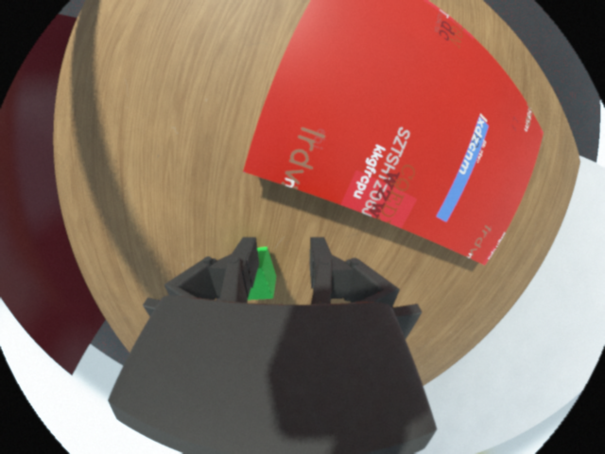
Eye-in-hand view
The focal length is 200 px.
The straight-line distance between the block at (264,277) and the book at (399,122) is 13.1 cm.
The straight-line distance between the point at (155,130) and the point at (249,167) is 8.7 cm.
The straight-line distance between the point at (420,109) and the point at (526,245) is 29.0 cm.
The straight-line distance between the point at (99,206) and the point at (371,183) is 25.4 cm.
Of the block at (264,277) and the point at (195,274), the shallower in depth is the point at (195,274).
From the camera's viewpoint, the closer of the point at (371,183) and the point at (526,245) is the point at (371,183).
Seen from the camera, of the point at (249,167) and the point at (99,206) the further one is the point at (99,206).
The z-distance from the camera to the book at (399,122) is 9.5 cm.
